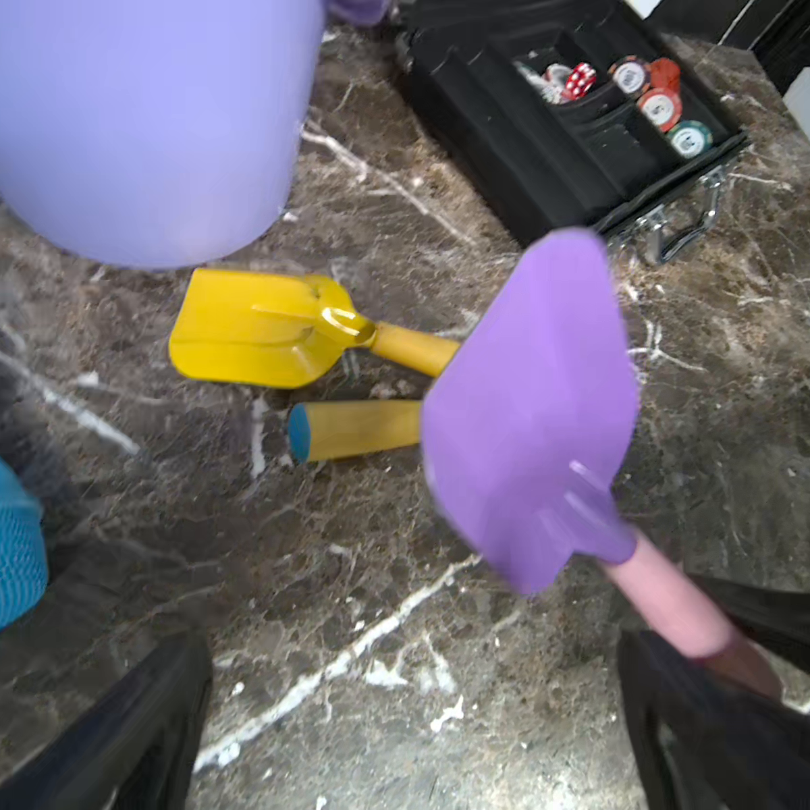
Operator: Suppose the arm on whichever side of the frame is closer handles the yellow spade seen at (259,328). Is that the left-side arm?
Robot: yes
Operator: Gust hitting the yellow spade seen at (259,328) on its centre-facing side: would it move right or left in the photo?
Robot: left
